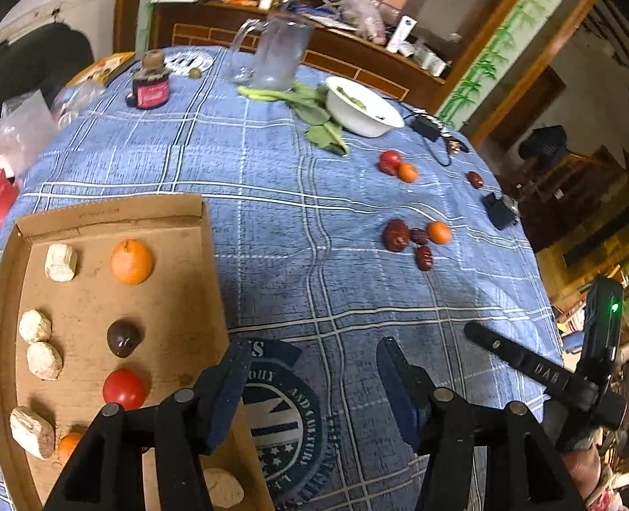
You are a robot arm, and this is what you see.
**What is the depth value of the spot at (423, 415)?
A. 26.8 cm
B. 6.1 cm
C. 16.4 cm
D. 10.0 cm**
B.

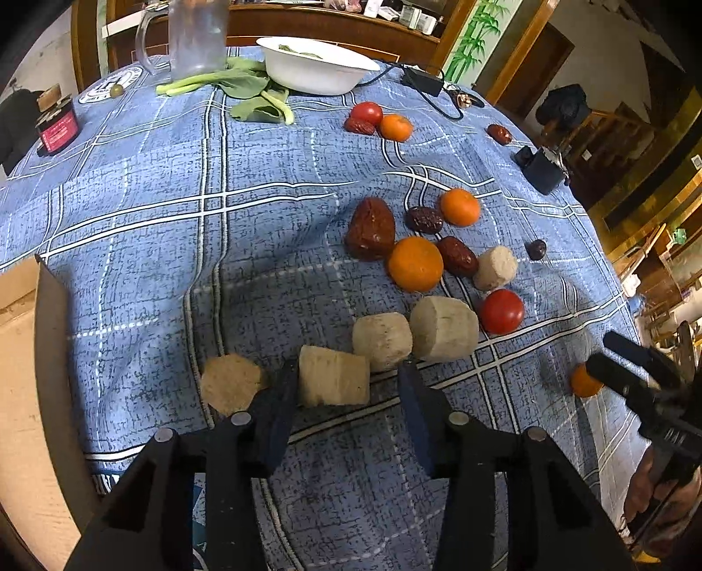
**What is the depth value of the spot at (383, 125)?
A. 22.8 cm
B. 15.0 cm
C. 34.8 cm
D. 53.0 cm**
A.

